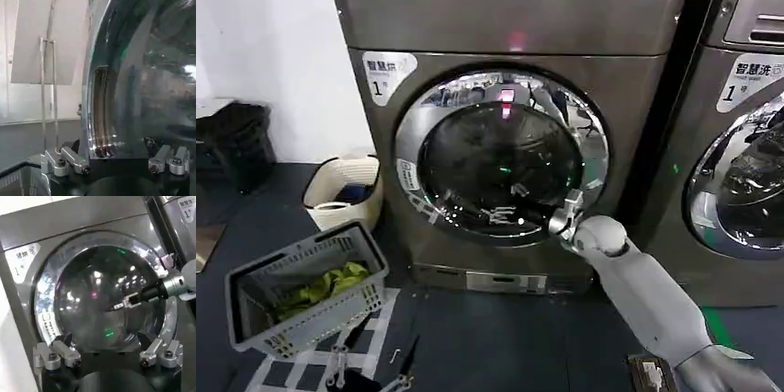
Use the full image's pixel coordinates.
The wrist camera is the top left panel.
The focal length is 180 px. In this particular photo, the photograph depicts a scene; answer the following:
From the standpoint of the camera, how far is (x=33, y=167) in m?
0.872

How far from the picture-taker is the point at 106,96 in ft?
1.397

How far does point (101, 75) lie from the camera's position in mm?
407

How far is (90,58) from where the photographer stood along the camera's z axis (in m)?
0.389

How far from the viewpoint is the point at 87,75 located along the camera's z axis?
0.408m

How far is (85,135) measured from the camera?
0.423 meters
